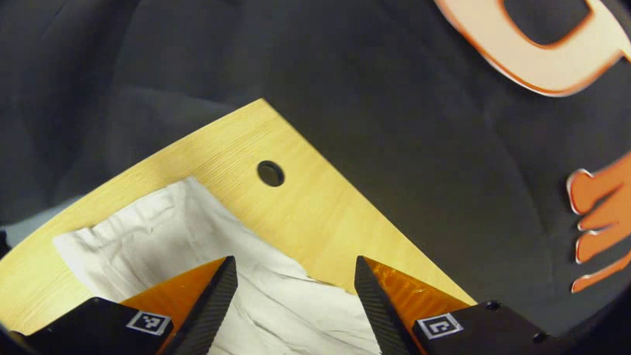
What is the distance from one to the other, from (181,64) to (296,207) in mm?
392

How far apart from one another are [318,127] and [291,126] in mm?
93

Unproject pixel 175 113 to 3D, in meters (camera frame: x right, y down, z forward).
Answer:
(-0.322, -0.162, 0.489)

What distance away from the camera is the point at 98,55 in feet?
0.875

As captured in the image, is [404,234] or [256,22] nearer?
[256,22]

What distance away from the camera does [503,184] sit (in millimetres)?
344

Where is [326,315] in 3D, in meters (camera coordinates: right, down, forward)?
(0.023, 0.257, 0.349)

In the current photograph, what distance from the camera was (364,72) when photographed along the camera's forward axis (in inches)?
14.02

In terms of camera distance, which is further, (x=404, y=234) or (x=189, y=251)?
(x=404, y=234)

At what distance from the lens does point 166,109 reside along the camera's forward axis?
46.8 centimetres

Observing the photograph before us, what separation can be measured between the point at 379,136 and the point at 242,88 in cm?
31.4

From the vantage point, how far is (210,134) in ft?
1.389

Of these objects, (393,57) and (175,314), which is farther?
(393,57)

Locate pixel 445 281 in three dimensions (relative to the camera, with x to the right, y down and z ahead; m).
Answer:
(0.387, 0.355, 0.604)

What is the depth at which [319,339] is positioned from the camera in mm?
320

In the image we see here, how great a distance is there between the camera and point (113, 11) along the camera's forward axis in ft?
0.689

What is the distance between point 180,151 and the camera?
365 mm

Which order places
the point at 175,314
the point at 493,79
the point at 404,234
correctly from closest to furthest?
the point at 175,314 → the point at 493,79 → the point at 404,234

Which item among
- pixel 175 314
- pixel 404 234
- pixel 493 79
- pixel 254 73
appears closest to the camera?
pixel 175 314

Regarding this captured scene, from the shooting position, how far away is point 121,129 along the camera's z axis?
456 mm

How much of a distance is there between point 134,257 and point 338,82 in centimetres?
43.1

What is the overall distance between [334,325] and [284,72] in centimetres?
52.4

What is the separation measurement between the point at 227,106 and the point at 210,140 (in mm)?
165
